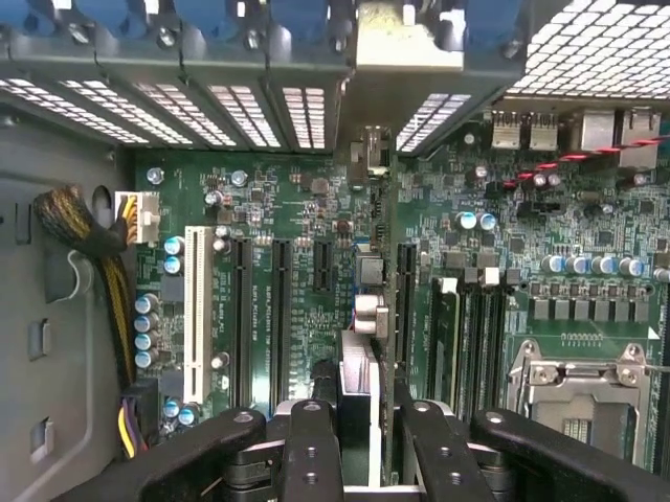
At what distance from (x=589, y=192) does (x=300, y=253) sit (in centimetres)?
14.9

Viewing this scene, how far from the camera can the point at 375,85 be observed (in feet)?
0.353

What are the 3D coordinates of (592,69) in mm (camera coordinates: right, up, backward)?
(91, 66, -143)

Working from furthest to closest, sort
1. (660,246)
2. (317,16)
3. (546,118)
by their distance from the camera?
(660,246) → (546,118) → (317,16)

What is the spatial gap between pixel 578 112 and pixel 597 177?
1.73 inches

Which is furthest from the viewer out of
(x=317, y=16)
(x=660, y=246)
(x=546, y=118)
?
(x=660, y=246)

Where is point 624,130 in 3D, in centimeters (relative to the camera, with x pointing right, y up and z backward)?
(12.7, 5.5, -17.8)

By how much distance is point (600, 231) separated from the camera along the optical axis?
20.9cm

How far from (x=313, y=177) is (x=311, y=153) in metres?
0.012

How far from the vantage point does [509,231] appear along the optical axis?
0.209m

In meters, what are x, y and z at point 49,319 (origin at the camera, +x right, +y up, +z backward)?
(-0.109, -0.024, -0.156)

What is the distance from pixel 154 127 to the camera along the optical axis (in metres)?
0.159

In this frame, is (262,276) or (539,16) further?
(262,276)

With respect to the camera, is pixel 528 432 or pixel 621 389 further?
pixel 621 389

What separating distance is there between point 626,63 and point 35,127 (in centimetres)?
20.4

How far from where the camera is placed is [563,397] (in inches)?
8.21

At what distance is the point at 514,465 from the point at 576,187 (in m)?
0.161

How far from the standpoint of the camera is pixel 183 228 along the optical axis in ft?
0.675

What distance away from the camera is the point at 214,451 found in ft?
0.295

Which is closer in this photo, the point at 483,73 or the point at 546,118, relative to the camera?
the point at 483,73

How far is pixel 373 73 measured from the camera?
0.100m

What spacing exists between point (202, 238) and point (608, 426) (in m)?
0.228

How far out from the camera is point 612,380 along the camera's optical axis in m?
0.212
